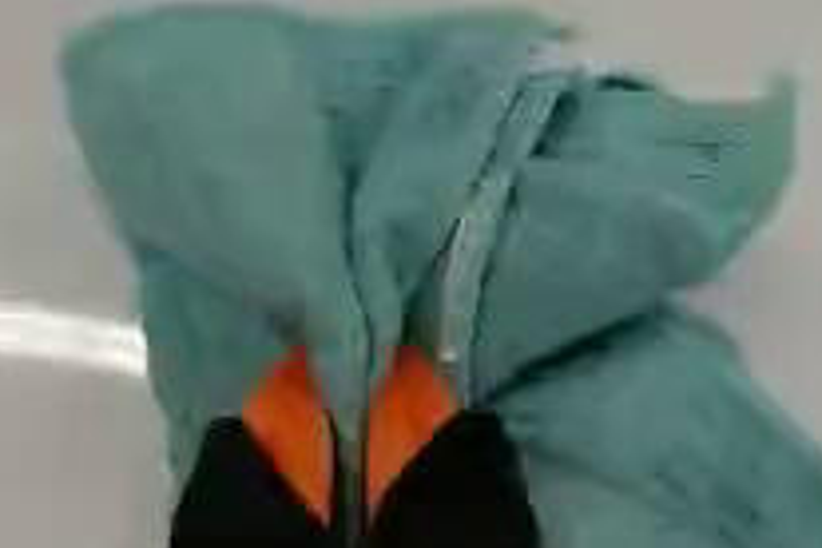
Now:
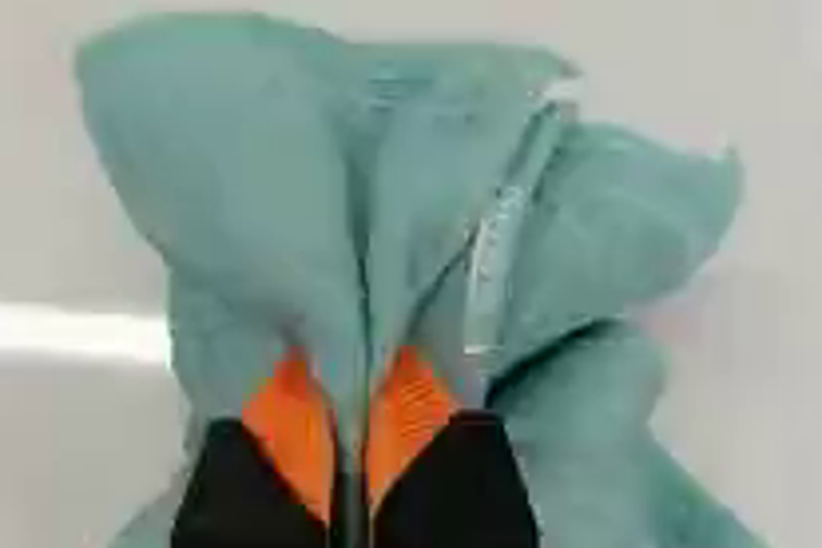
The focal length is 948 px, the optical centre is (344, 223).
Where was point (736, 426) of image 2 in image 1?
out of view
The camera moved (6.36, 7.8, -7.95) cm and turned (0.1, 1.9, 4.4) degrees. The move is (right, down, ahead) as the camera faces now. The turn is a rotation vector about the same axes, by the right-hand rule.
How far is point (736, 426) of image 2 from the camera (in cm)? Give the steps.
Match in image 1: out of view, so can't triangulate
Depth by eye ≈ 26.3 cm
